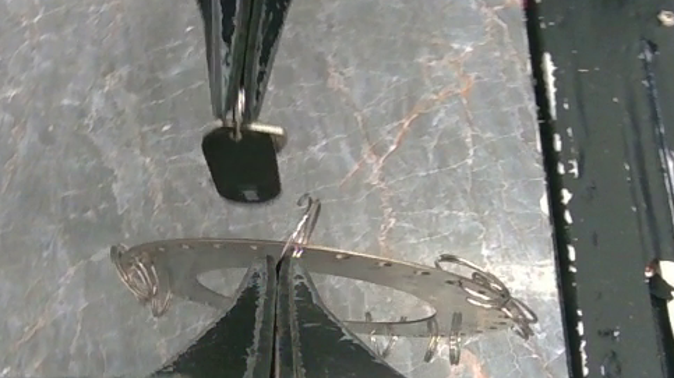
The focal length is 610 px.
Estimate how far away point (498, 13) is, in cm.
38.7
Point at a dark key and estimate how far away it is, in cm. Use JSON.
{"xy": [240, 158], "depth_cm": 17.8}
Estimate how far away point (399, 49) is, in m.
0.38
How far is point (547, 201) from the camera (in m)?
0.35
